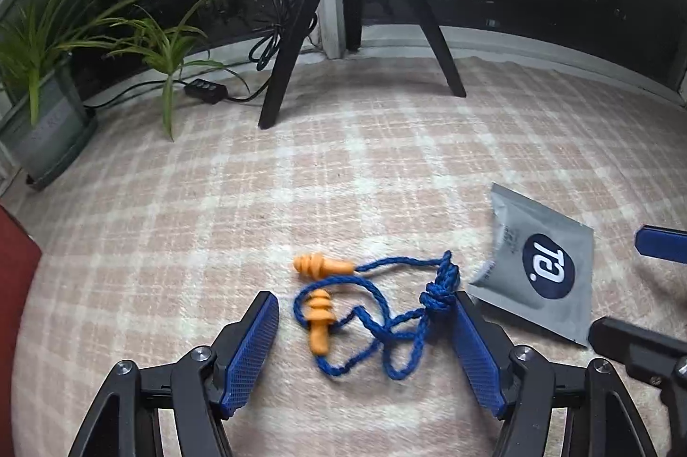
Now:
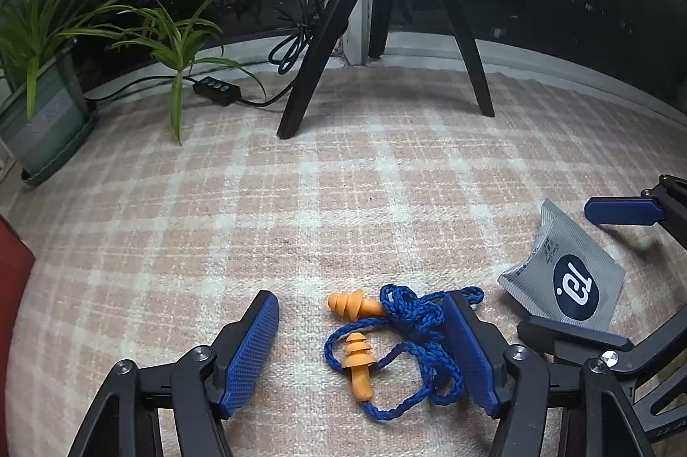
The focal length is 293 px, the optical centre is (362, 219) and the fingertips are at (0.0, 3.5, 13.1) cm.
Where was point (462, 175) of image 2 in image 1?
[428, 150]
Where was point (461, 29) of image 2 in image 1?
[424, 17]
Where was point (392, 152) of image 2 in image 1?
[361, 134]
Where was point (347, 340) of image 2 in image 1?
[311, 297]
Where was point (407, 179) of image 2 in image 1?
[373, 156]
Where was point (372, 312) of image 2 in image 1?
[334, 271]
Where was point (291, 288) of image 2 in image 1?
[264, 255]
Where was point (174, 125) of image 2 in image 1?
[166, 124]
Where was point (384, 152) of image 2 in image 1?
[353, 135]
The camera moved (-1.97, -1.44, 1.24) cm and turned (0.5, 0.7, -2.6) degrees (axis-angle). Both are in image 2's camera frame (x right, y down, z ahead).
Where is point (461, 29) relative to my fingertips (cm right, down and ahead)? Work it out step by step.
In image 1: (424, 17)
Lens distortion: too large to triangulate
Estimated depth ≈ 16.8 cm
Right of the camera ≈ 7.1 cm
Down from the camera ≈ -13.6 cm
From the fingertips = (right, down, depth) − fingertips = (7.1, -13.6, 16.8) − (0.0, 3.5, 13.1) = (7.1, -17.1, 3.7) cm
Would the fingertips close on that exact spot? no
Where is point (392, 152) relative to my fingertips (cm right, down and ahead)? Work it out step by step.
In image 1: (361, 134)
Lens distortion: small
With the camera's turn undone = (361, 134) rotated by (-0.5, -0.7, 2.6) degrees = (361, 137)
Parallax in x = 361 − 392 = -31 px
Pixels from centre = 361 − 362 = -1 px
Depth = (focal length × move right − pixels from centre × move ahead) / parallax = (293 × (-1.97) − (-1) × 1.24) / (-31) = (-577.21 − (-1.24)) / (-31) = -575.97 / (-31) = 18.6 cm
Right of the camera = (x − centre x) × depth / focal length = (392 − 362) × 18.6 / 293 = 1.9 cm
Down from the camera = (y − centre y) × depth / focal length = (152 − 219) × 18.6 / 293 = -4.3 cm
From the fingertips = (right, down, depth) − fingertips = (1.9, -4.3, 18.6) − (0.0, 3.5, 13.1) = (1.9, -7.8, 5.5) cm
Would the fingertips close on that exact spot? no
